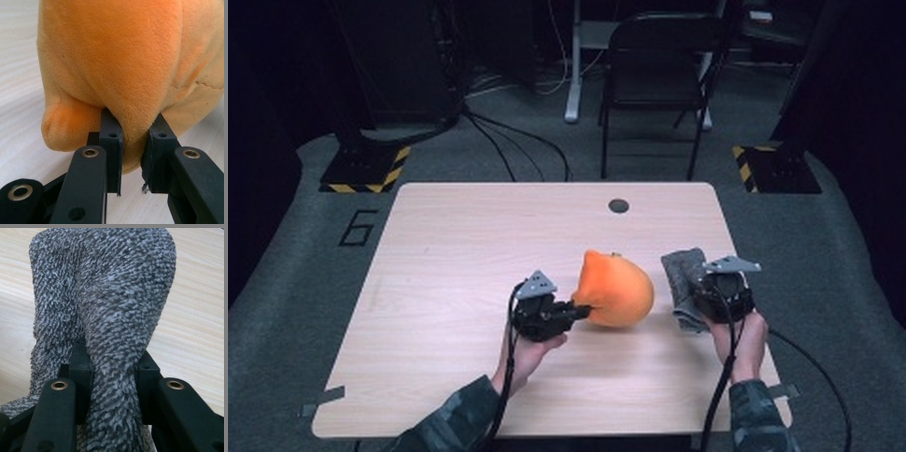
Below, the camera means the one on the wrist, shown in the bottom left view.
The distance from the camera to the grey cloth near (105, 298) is 8.6 cm.
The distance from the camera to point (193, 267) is 32.3 cm.
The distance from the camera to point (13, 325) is 21.3 cm.
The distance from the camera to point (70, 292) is 10.2 cm.
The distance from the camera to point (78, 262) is 10.0 cm.
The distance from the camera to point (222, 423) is 5.7 cm.
